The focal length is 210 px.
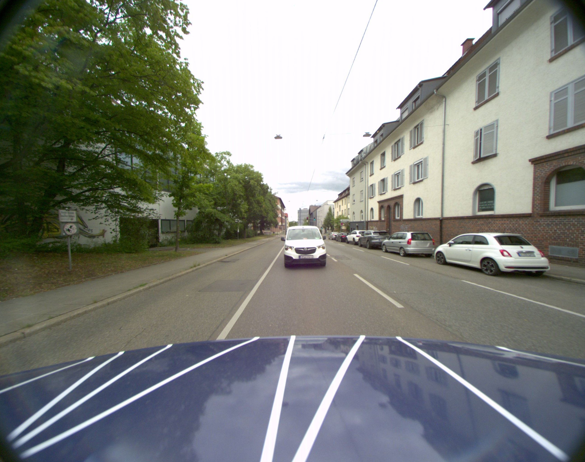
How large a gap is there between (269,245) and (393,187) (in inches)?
597

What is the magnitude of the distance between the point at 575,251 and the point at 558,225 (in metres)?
1.12

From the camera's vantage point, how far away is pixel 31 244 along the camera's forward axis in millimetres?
7014

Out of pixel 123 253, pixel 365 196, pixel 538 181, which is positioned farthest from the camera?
pixel 365 196

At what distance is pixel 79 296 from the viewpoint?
5254 millimetres

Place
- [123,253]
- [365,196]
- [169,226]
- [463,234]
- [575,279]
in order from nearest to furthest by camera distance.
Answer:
[575,279] < [123,253] < [463,234] < [169,226] < [365,196]

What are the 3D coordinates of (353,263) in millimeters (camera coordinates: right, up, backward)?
(3002, -1528, -10273)

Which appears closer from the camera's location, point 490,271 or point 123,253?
point 490,271

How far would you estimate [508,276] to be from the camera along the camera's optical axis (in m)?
6.55

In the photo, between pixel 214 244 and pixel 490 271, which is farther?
pixel 214 244

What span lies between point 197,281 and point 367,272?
20.9ft

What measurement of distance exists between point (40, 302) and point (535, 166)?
1743 cm

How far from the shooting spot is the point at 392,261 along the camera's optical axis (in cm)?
1107

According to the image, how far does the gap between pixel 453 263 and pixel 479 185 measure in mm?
6296

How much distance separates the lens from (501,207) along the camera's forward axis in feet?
34.3

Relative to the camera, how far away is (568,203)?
8.15m

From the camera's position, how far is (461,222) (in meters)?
12.9

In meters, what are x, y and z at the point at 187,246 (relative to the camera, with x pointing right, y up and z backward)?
(-9.85, -1.26, -19.09)

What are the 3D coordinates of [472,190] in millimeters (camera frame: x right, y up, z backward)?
(10572, 2503, -12162)

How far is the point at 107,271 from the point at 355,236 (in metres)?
19.9

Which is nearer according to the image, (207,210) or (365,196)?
(207,210)

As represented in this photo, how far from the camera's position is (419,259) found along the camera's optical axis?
12153 millimetres

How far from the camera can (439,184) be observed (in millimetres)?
14843
